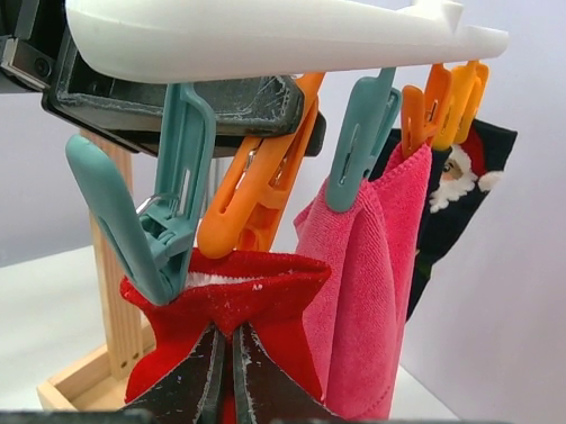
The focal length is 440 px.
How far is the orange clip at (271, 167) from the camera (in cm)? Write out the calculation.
True size ≈ 2.0 cm
Edge pixels: (236, 154), (295, 176)
Size in the image = √((295 − 236)² + (176 − 154)²) = 63 px
Distance = focal length × true size ÷ size in the image = 440 × 2.0 ÷ 63 = 14.0 cm
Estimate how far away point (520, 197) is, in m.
0.469
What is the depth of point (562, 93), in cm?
41.6
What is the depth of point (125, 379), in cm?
60.5
